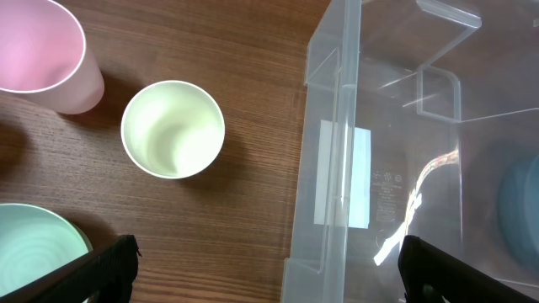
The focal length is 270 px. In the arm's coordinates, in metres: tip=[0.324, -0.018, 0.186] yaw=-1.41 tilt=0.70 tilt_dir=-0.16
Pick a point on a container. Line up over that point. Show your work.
Container: pixel (422, 126)
Going straight down, the gripper lands at: (219, 220)
Gap right in the image ≈ 0.268 m
Gap up in the image ≈ 0.123 m
Image right, in the arm's axes = (cos(yaw), sin(yaw)) = (cos(-1.41), sin(-1.41)) = (0.160, -0.987)
Image up, in the arm's axes = (-sin(yaw), cos(yaw)) = (0.987, 0.160)
Move = gap right × image right + gap up × image up = 0.268 × (0.160, -0.987) + 0.123 × (0.987, 0.160) = (0.164, -0.245) m
Target = tip + move = (0.324, -0.018) + (0.164, -0.245) = (0.488, -0.263) m
Distance to move = √(0.164² + (-0.245)²) = 0.295 m
Already lined up (within 0.02 m)? 0.295 ≥ 0.02, so no
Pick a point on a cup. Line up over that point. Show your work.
Cup: pixel (49, 68)
Going straight down, the gripper lands at: (219, 220)
Gap right in the image ≈ -0.171 m
Gap up in the image ≈ 0.145 m
Image right, in the arm's axes = (cos(yaw), sin(yaw)) = (cos(-1.41), sin(-1.41)) = (0.160, -0.987)
Image up, in the arm's axes = (-sin(yaw), cos(yaw)) = (0.987, 0.160)
Move = gap right × image right + gap up × image up = -0.171 × (0.160, -0.987) + 0.145 × (0.987, 0.160) = (0.116, 0.192) m
Target = tip + move = (0.324, -0.018) + (0.116, 0.192) = (0.440, 0.174) m
Distance to move = √(0.116² + 0.192²) = 0.224 m
Already lined up (within 0.02 m)? 0.224 ≥ 0.02, so no
